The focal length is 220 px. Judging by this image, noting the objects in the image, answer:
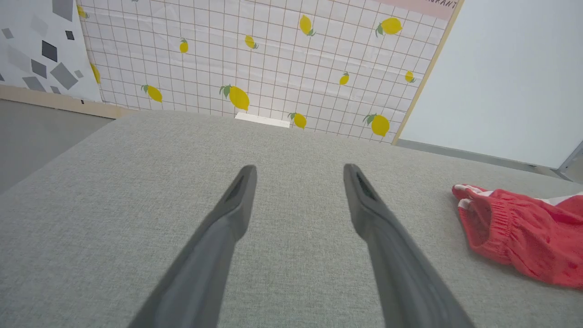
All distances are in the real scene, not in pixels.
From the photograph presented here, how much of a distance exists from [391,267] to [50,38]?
1248 mm

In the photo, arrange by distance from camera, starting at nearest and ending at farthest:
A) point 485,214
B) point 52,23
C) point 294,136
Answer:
point 485,214 → point 294,136 → point 52,23

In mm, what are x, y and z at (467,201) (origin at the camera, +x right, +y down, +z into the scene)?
(214, 55, 263)

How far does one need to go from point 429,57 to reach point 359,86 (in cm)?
25.5

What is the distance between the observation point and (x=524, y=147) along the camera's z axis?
3.703 ft

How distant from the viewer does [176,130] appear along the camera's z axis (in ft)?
1.141

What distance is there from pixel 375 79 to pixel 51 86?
1317 mm

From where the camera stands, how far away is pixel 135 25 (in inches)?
29.28

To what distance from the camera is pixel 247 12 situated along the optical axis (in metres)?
0.717

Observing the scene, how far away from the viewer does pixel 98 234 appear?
18.7 cm

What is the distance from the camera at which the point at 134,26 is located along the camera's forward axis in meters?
0.745

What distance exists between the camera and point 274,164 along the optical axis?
0.991ft

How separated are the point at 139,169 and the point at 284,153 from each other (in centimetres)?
18.5

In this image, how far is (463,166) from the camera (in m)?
0.406

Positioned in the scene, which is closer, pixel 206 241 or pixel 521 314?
pixel 206 241

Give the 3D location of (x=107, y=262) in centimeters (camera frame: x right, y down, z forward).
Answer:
(-14.4, 8.4, 16.9)

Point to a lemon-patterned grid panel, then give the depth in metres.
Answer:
(255,59), 0.799 metres
